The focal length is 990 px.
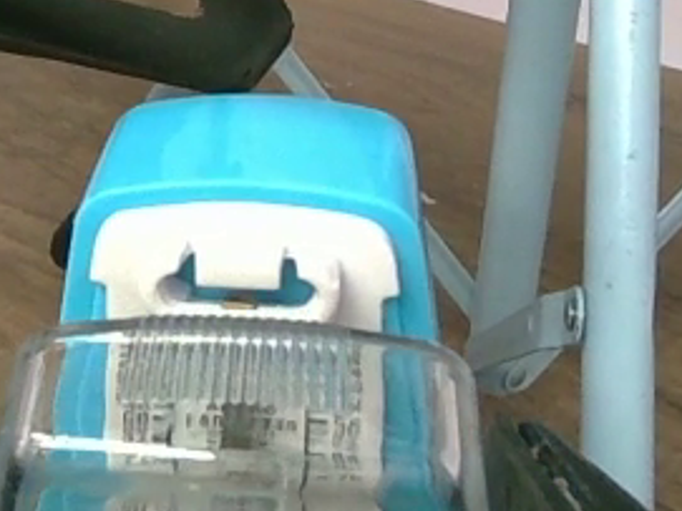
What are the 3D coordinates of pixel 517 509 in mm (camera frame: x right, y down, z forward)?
(13, 19, 81)

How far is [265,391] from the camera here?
0.083m

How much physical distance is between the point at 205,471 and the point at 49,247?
38.1 cm

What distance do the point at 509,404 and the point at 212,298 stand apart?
28.5cm

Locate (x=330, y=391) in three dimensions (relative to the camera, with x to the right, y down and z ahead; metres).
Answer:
(-0.001, 0.011, 0.084)

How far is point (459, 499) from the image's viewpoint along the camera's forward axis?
85 mm

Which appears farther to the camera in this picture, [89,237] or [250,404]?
[89,237]

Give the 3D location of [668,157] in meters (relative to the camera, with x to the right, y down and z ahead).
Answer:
(0.171, -0.053, 0.539)

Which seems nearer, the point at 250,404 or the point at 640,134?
the point at 250,404

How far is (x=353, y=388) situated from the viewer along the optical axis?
3.32 inches

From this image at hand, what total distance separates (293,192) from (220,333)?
0.025 m

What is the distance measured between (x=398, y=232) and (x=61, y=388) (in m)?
0.041

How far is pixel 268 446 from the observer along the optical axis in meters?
0.082

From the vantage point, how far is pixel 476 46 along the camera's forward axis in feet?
2.147

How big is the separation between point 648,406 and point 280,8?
0.102 meters

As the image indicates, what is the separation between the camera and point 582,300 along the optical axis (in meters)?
0.194

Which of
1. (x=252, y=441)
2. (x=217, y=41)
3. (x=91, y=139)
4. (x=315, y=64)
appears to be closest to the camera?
(x=252, y=441)

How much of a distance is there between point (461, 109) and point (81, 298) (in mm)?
489

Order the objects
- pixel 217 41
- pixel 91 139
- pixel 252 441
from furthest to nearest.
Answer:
pixel 91 139
pixel 217 41
pixel 252 441

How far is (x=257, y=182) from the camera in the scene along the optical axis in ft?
0.345

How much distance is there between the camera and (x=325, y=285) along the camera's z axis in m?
0.102

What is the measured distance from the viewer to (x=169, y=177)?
10.7 cm

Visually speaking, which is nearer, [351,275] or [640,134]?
[351,275]
